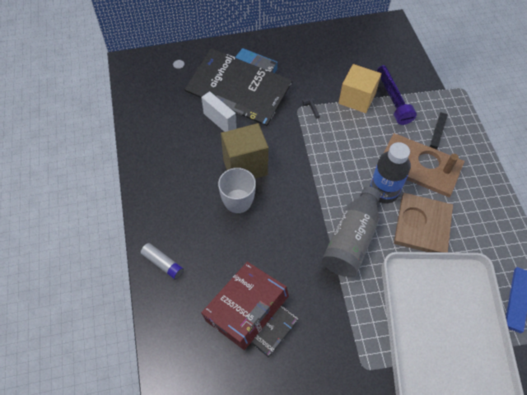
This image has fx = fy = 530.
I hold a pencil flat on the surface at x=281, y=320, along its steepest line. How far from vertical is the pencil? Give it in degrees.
90 deg

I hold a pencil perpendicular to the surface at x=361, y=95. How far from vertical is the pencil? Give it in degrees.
89 deg

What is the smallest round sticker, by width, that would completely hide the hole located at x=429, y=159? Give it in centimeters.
3.9 centimetres

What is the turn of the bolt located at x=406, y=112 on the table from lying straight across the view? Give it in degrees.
75 deg

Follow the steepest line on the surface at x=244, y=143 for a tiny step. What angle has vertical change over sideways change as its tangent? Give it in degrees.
0 deg

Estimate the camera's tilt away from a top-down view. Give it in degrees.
31 deg

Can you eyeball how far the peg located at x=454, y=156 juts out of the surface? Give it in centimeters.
4.1 centimetres

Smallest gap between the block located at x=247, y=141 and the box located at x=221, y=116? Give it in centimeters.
5.2 centimetres

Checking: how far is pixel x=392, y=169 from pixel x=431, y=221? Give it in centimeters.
11.9 centimetres

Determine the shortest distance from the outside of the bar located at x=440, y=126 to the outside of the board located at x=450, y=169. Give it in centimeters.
0.5 centimetres

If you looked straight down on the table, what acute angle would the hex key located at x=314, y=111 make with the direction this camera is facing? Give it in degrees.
17 deg

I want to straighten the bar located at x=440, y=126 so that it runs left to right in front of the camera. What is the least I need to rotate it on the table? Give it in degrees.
68 deg

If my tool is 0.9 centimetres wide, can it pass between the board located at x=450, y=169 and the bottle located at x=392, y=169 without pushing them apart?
yes

